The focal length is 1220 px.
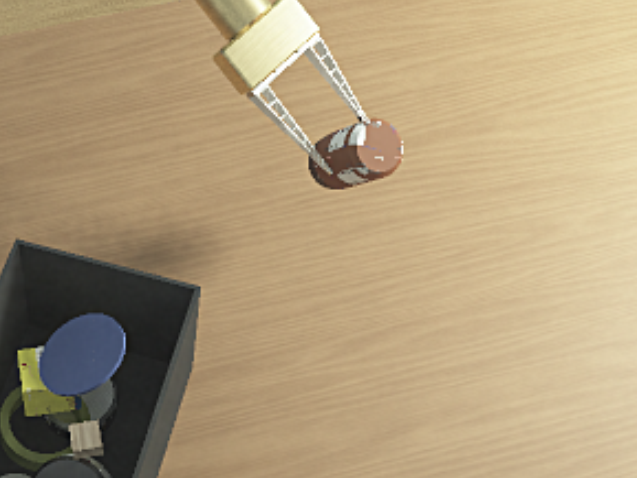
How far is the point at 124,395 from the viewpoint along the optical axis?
1337mm

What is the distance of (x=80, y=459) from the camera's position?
1.181 meters

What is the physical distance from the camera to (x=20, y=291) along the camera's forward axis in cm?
129.4

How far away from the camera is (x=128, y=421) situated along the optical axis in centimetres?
131.9

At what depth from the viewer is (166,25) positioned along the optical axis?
1.669m

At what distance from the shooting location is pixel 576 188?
1590mm

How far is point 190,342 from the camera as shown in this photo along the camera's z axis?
1275 millimetres
